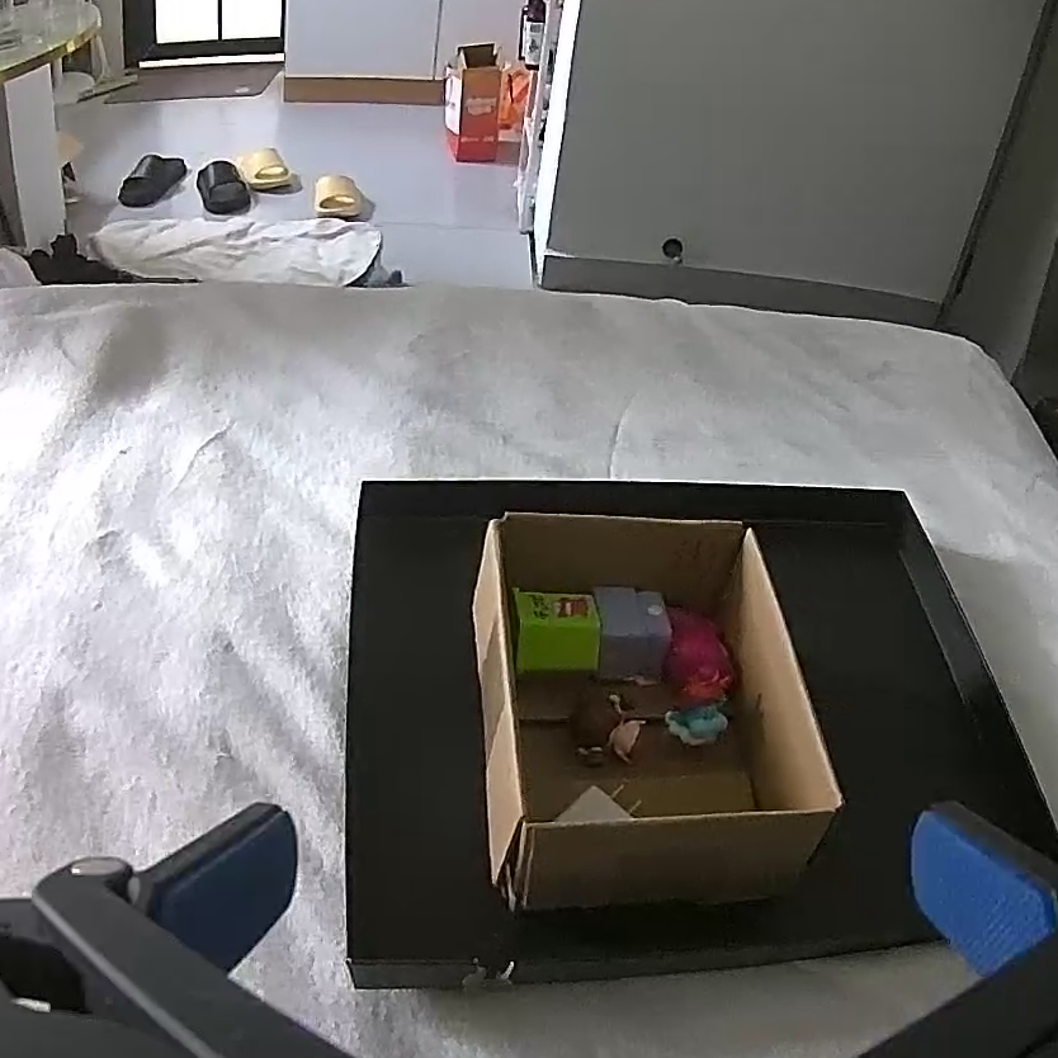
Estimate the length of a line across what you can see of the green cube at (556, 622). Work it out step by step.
Real size ~ 4.5 cm
Edge pixels: (556, 594), (557, 672)
Size in the image = sqrt((557 - 556)**2 + (672 - 594)**2) = 78 px
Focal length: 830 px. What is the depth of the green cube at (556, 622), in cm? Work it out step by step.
Distance = focal length * real size / size in the image = 830 * 4.5 / 78 = 47.9 cm
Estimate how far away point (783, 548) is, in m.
0.596
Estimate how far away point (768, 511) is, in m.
0.603
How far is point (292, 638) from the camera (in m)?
0.495
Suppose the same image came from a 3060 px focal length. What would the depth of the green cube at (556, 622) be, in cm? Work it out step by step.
Distance = focal length * real size / size in the image = 3060 * 4.5 / 78 = 176.5 cm
